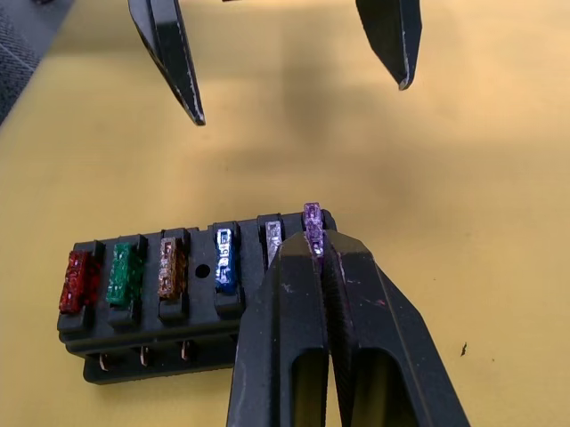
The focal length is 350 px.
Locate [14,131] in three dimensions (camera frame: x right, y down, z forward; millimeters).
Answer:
(-157, -46, 201)

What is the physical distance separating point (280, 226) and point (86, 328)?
6.9 centimetres

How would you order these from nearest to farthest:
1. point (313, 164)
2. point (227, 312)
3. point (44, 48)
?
point (227, 312) → point (313, 164) → point (44, 48)

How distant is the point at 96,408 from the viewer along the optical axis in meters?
0.12

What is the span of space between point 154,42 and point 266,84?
0.10 meters

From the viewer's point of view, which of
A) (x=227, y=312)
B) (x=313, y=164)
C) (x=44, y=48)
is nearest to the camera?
(x=227, y=312)

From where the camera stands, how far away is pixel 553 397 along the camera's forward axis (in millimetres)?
109

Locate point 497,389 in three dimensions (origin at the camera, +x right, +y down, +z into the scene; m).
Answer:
(0.069, 0.058, 0.111)

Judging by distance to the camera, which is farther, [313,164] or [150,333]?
[313,164]

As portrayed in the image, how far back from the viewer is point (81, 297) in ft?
0.36

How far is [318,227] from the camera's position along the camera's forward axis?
4.12 inches

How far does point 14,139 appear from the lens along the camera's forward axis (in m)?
0.20

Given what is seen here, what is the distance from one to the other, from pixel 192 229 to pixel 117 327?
40 mm

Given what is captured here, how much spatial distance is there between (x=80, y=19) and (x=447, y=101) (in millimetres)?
272

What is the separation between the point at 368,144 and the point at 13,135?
0.655 ft

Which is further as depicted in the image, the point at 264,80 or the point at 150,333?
the point at 264,80

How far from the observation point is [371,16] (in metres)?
0.14

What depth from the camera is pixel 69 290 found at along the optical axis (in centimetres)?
10.9

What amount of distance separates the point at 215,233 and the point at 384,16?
0.335 feet

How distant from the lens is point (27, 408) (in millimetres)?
121

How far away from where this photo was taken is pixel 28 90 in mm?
221

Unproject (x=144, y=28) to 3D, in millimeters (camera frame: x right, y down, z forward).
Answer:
(-45, -58, 111)
